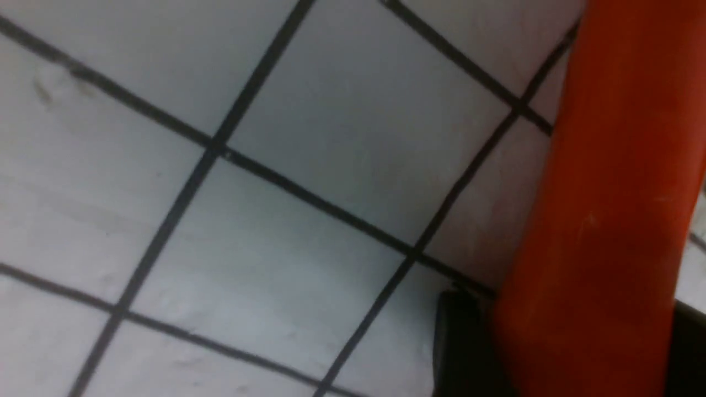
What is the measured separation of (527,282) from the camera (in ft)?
0.303

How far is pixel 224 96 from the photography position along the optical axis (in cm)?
9.0

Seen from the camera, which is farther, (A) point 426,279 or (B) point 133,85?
(A) point 426,279

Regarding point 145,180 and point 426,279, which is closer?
point 145,180

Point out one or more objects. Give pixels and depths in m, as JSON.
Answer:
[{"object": "carrot", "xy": [606, 193], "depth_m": 0.084}]

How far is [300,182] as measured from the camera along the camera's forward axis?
0.328ft

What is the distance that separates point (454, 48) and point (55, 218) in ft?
0.266

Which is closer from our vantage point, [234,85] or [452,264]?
[234,85]

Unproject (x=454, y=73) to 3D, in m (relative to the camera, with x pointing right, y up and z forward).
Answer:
(0.020, 0.026, 0.099)

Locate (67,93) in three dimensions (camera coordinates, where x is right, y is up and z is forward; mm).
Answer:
(-49, 19, 84)

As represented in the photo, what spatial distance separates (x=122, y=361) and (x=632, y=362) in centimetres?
9.9

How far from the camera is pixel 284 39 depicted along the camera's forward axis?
0.293 ft

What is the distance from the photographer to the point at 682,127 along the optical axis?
0.264ft

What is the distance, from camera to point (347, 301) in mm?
113

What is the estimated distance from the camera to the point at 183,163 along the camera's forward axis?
93 millimetres

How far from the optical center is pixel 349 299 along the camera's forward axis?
0.113m

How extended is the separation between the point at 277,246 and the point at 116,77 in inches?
1.70
